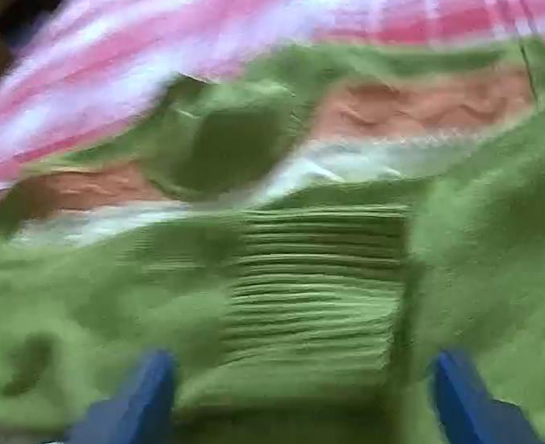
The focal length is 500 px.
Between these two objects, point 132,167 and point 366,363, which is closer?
point 366,363

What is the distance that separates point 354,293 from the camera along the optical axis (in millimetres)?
170

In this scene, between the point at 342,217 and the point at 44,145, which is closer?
the point at 342,217

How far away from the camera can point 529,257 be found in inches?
5.92

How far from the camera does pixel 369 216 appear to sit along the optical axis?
7.19 inches

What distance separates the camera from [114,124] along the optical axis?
366 mm

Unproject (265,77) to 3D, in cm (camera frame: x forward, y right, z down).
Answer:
(28.8, -0.5, -8.6)

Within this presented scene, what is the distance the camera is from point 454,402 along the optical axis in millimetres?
94

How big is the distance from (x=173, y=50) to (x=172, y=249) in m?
0.242

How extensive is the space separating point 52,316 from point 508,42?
0.278 m

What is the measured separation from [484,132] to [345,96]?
0.238ft

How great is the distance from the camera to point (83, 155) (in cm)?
34.7

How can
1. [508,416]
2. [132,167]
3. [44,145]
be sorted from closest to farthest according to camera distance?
1. [508,416]
2. [132,167]
3. [44,145]

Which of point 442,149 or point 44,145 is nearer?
point 442,149

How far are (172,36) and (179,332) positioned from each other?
316 mm

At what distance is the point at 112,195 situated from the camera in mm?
298

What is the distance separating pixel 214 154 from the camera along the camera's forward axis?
24.9 cm

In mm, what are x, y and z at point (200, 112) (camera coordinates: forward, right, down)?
(282, -42, -63)

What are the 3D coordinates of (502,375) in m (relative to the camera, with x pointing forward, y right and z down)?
(0.135, 0.070, 0.047)

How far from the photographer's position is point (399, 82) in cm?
22.9

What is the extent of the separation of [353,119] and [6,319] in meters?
0.227

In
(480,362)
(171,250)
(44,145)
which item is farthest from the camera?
(44,145)

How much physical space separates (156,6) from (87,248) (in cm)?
35.6
